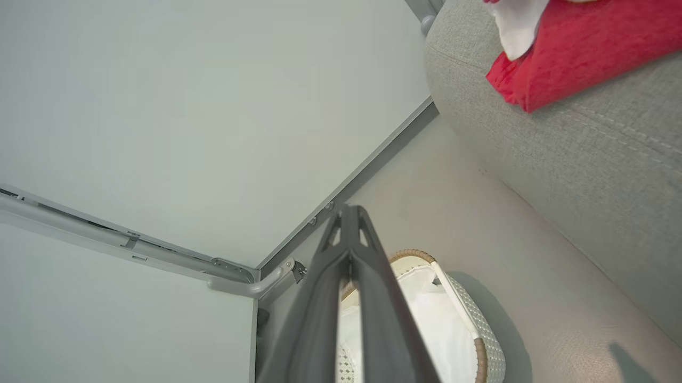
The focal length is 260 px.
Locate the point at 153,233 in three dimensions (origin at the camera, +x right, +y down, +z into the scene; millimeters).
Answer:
(-576, 135, 802)

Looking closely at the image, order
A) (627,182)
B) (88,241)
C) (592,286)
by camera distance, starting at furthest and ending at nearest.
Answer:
(88,241), (592,286), (627,182)

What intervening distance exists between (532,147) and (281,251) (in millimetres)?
925

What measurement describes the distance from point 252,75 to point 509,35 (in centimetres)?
53.1

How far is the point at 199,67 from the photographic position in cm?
55.4

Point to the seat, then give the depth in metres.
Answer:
(586, 154), 0.172 metres

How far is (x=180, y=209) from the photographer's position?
0.77 metres

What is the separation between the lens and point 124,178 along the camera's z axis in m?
0.67

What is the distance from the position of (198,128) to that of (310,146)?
27.8cm

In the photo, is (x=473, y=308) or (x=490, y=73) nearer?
(x=490, y=73)

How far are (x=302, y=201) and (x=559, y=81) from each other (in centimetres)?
72.4

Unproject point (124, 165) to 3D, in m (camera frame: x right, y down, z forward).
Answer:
(-0.542, -0.062, 0.647)

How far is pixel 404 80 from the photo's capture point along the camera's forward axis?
0.65 meters

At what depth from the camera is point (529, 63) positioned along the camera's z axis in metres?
0.18

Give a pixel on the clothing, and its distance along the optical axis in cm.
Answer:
(575, 47), 14.9 cm

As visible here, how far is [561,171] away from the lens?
0.20 meters

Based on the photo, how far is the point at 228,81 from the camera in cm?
58.2

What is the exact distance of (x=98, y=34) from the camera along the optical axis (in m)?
0.48

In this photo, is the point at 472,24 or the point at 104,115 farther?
the point at 104,115
